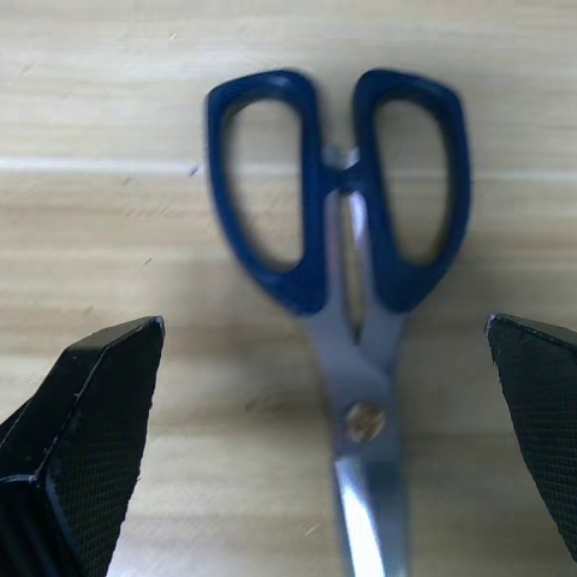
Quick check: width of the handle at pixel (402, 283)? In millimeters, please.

36 mm

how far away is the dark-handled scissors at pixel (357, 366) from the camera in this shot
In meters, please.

0.13 m

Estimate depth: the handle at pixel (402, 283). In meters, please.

0.14 m

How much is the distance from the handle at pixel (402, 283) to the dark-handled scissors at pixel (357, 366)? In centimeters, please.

3 cm

